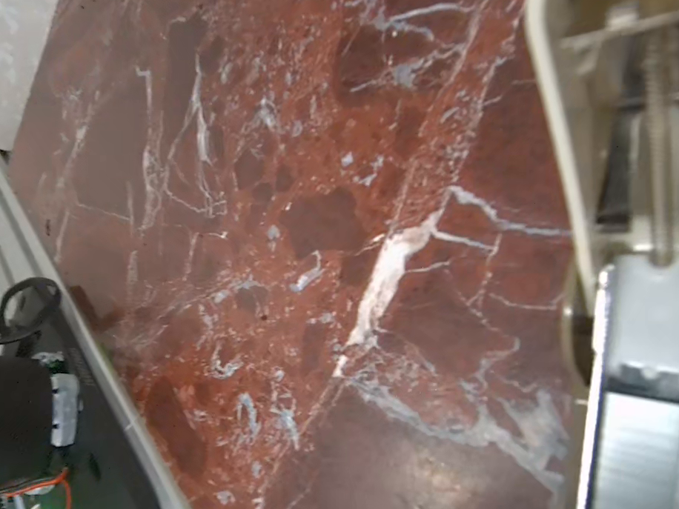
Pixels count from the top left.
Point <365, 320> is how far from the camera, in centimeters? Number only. 15.3
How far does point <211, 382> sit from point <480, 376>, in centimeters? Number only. 10.9
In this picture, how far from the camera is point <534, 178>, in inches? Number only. 5.2
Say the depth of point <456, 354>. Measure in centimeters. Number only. 13.3
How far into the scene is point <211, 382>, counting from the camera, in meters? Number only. 0.192
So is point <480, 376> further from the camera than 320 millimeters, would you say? no
